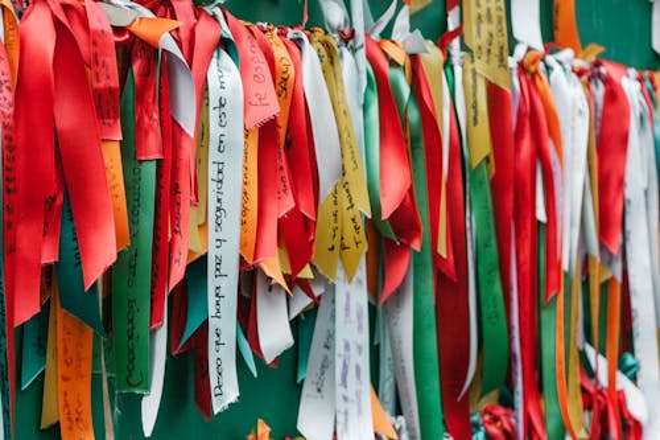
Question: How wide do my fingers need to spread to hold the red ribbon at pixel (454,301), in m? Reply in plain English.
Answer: Roughly 0.03 meters.

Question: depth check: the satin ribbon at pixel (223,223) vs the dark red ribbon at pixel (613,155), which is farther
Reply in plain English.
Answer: The dark red ribbon.

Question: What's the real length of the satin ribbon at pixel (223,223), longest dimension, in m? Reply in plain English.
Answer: Looks like 0.31 meters.

